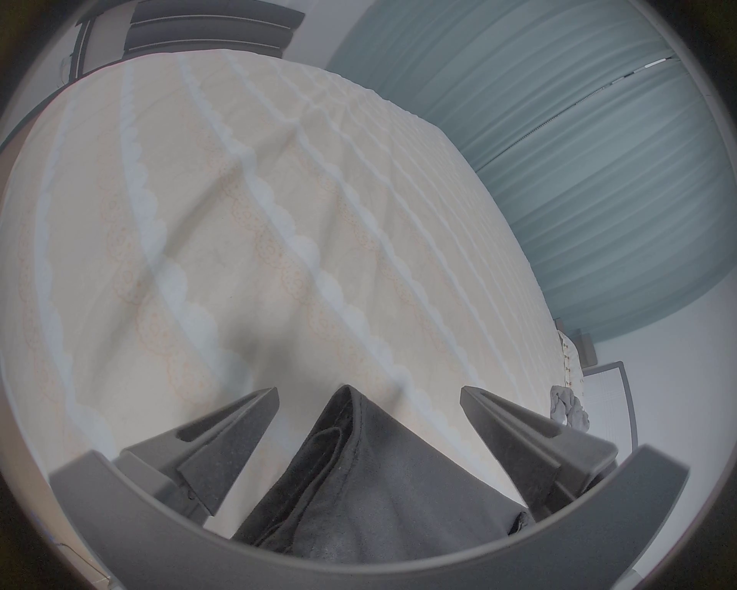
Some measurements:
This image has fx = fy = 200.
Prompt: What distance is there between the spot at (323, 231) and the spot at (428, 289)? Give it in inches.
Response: 4.6 inches

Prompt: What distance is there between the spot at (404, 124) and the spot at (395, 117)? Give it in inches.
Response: 1.4 inches

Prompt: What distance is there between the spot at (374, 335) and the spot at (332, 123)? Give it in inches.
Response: 10.7 inches

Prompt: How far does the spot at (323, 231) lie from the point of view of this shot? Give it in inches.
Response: 5.6 inches

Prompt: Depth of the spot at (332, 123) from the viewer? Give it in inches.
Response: 8.3 inches

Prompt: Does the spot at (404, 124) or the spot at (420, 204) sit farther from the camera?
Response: The spot at (404, 124)

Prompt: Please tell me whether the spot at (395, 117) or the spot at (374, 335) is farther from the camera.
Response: The spot at (395, 117)

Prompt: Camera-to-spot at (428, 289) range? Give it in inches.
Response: 7.8 inches

